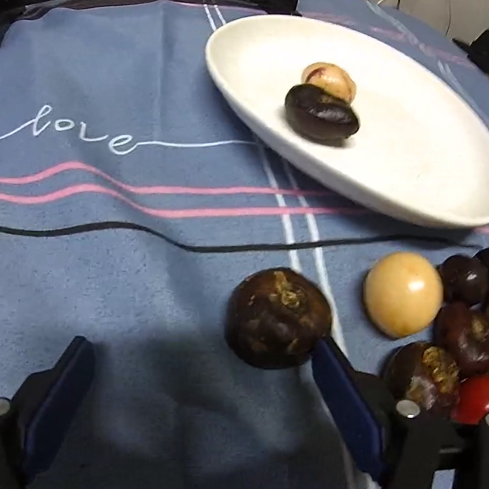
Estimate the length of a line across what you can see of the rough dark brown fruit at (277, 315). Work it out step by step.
True span ≈ 4.1 cm
Edge pixels: (241, 359), (308, 279)
Span in pixels = √((308 − 241)² + (359 − 279)²) = 104 px
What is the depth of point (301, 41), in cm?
26.4
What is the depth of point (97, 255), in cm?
14.1
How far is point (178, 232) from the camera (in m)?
0.157
